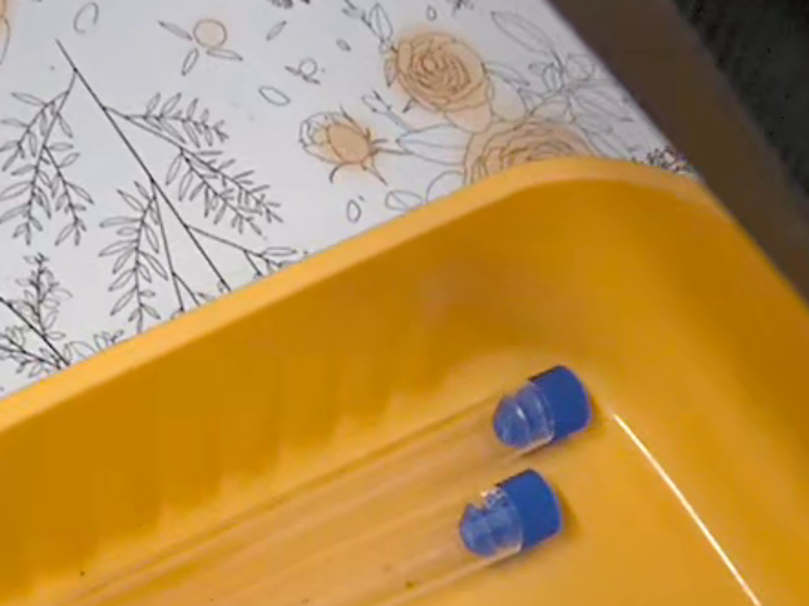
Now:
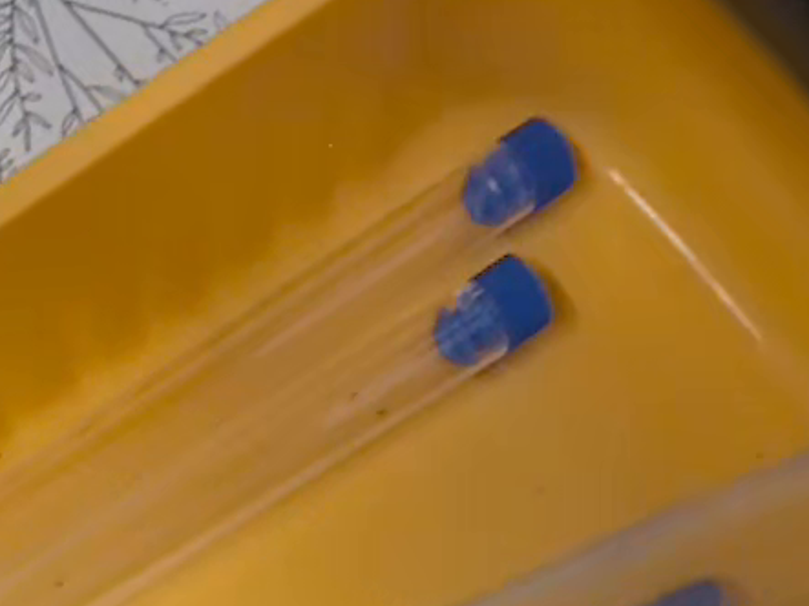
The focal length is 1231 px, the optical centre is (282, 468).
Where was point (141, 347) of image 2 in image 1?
[214, 501]
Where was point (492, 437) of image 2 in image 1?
out of view
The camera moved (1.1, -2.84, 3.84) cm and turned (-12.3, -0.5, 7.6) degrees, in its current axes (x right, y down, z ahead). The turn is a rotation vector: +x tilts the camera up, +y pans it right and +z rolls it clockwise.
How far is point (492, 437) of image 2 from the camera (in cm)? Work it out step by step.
Match in image 1: out of view, so can't triangulate
Estimated depth ≈ 24.1 cm
